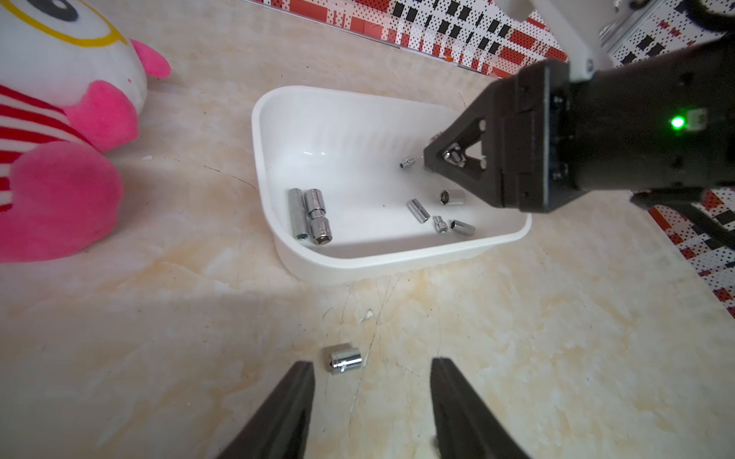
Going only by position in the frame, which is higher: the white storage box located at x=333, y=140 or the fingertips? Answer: the white storage box located at x=333, y=140
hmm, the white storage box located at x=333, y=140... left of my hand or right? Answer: left
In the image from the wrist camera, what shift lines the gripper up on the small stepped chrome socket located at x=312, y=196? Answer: 5.3 cm to the left and 0.5 cm up
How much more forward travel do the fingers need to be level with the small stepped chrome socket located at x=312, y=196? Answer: 15.6 cm
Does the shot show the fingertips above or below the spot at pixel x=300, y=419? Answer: above
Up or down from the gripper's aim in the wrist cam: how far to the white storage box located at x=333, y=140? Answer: 4.0 cm up
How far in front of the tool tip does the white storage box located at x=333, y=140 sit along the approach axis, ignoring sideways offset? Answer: 21.8 cm
